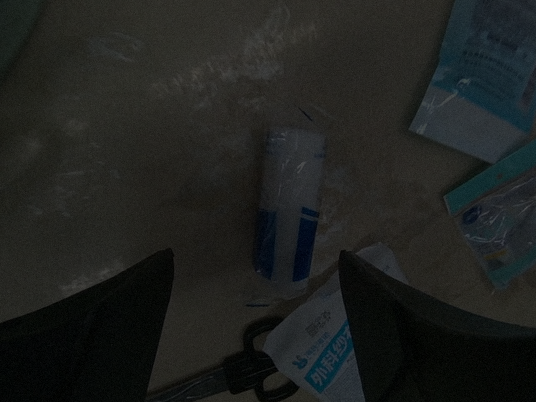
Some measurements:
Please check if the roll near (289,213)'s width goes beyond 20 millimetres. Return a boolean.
true
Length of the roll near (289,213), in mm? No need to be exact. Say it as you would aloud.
seventy-nine millimetres
